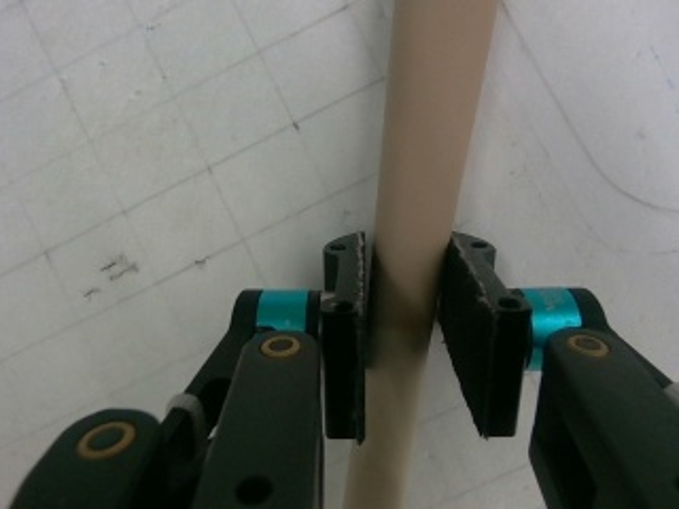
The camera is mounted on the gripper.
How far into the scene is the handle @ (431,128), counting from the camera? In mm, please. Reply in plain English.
The distance from the camera to the handle @ (431,128) is 78 millimeters.
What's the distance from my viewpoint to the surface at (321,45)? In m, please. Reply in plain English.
From the lens, the surface at (321,45) is about 0.109 meters away.
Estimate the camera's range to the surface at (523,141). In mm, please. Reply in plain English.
Looking through the camera, the surface at (523,141) is about 105 millimeters away.
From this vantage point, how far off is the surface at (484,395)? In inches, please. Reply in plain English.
Along the camera's viewing axis, the surface at (484,395) is 2.7 inches out.
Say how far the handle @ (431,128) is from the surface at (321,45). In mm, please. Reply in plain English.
In the real scene, the handle @ (431,128) and the surface at (321,45) are separated by 46 millimeters, point to point.
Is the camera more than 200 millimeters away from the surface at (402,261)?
no
